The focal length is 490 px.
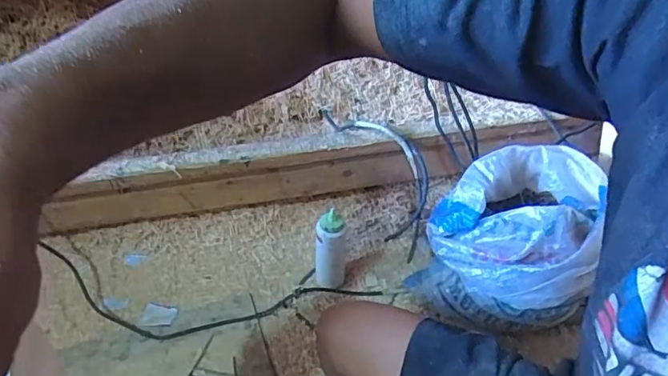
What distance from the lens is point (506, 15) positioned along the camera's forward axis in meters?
0.251

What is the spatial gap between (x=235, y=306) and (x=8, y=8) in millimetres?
711

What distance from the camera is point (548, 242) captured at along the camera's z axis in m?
0.688

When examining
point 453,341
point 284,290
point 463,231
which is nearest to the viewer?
point 453,341

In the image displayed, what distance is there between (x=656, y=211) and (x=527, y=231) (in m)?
0.500

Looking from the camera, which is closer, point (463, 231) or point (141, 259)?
point (463, 231)

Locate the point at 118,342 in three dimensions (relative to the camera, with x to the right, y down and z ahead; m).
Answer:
(-0.359, 0.257, 0.824)

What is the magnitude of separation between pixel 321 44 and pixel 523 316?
23.83 inches

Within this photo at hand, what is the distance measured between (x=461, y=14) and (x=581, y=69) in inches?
2.66

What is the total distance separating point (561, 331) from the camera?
0.831m

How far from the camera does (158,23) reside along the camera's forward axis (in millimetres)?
214

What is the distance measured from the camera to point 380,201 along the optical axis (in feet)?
3.455

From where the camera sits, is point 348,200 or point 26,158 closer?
point 26,158

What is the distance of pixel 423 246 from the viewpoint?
1025mm

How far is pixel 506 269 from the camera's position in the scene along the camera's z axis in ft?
2.382

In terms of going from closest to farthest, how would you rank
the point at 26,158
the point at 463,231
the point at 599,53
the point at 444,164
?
the point at 26,158 → the point at 599,53 → the point at 463,231 → the point at 444,164

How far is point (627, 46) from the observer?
0.222 meters

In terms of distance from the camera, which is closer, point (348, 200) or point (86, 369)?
point (86, 369)

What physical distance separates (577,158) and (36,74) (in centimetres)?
77.7

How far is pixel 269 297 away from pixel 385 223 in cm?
28.5

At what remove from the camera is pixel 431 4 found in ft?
0.863

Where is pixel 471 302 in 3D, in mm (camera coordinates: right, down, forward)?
(221, 184, 795)

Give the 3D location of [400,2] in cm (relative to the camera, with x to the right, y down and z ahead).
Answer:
(3.7, -10.3, 27.3)
